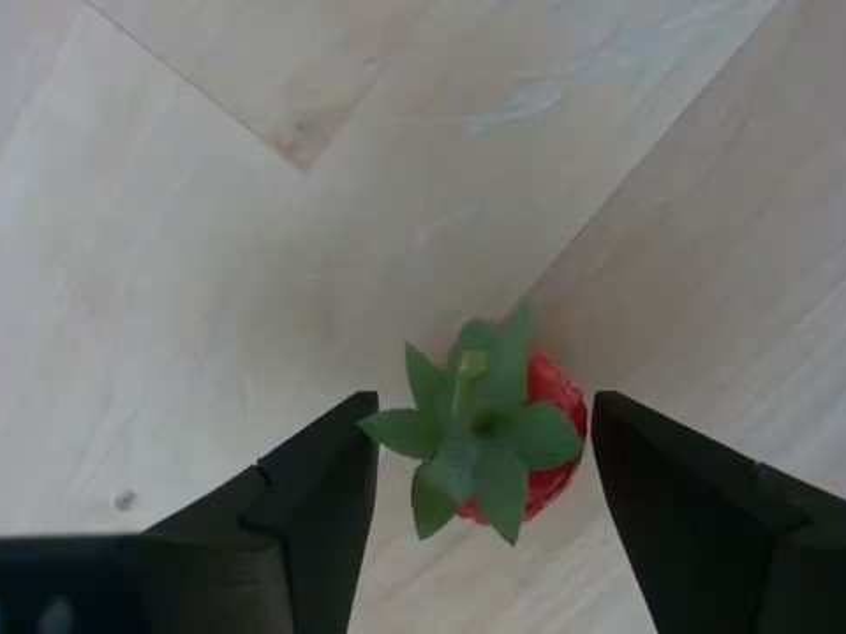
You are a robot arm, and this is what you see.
(1) depth of the small red strawberry at (490, 446)
Solution: approx. 3.6 inches
